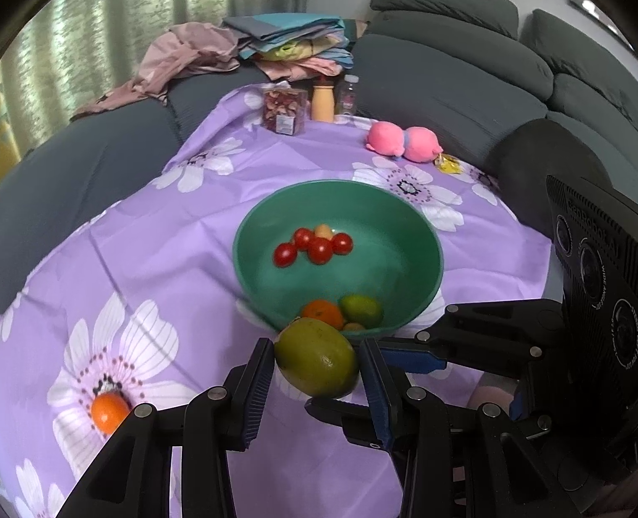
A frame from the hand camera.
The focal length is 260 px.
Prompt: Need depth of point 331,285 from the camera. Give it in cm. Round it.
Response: 30 cm

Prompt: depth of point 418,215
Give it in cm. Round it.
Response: 27 cm

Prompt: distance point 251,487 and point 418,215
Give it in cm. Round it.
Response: 32 cm

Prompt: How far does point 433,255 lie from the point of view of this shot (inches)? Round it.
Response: 10 in

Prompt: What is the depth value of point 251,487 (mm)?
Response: 150 mm

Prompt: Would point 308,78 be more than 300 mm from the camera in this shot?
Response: yes

